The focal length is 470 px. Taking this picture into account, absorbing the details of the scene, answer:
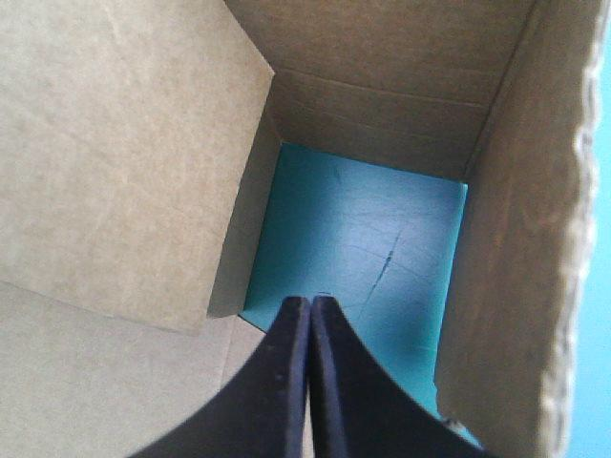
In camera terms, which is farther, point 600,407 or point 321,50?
point 600,407

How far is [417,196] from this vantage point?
24.7 centimetres

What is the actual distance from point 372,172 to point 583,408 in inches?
5.80

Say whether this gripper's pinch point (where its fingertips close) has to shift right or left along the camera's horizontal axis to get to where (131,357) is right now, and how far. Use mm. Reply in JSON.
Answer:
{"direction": "left", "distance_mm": 97}

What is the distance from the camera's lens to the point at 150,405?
0.258 metres

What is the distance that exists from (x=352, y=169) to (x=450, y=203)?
54mm

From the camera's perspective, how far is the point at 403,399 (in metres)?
0.076

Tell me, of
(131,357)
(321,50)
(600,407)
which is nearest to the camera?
(321,50)

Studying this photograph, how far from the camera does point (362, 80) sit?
0.570 ft

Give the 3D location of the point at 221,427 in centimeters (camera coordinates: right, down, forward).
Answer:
(-1.1, 3.1, 6.6)

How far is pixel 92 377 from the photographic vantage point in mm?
266

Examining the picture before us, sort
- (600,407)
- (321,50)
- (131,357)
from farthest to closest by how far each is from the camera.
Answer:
(131,357) > (600,407) > (321,50)

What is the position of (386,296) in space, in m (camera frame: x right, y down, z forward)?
(0.042, 0.046, 0.241)

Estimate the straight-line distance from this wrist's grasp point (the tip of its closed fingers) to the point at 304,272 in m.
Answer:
0.130

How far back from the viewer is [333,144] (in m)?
0.246

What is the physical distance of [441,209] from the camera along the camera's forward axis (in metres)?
0.244

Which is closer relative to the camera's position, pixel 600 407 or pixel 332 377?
pixel 332 377

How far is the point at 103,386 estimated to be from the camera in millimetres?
264

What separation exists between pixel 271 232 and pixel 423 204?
0.083m

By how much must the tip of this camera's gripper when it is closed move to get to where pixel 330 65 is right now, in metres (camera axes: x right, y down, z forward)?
(0.008, -0.083, 0.049)

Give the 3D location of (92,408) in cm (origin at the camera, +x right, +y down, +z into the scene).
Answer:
(-11.7, 11.2, 26.3)

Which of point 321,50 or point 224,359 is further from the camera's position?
point 224,359

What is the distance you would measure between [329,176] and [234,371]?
0.117m

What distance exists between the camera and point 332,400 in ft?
0.245

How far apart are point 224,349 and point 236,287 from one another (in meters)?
0.036

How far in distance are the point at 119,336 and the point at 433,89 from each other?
213 mm

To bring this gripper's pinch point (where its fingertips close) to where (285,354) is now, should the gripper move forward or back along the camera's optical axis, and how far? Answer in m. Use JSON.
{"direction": "back", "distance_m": 0.033}
